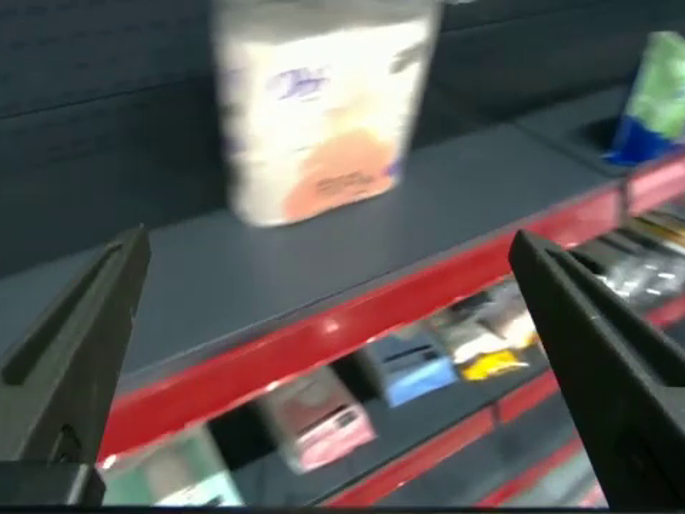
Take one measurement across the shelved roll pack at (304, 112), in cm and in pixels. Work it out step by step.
True size ~ 15.7 cm
Endpoints: (221, 112), (415, 112)
Size in pixels = 415 - 221 = 194 px
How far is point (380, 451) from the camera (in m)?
0.670
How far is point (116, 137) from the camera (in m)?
0.523
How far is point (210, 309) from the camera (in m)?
0.343
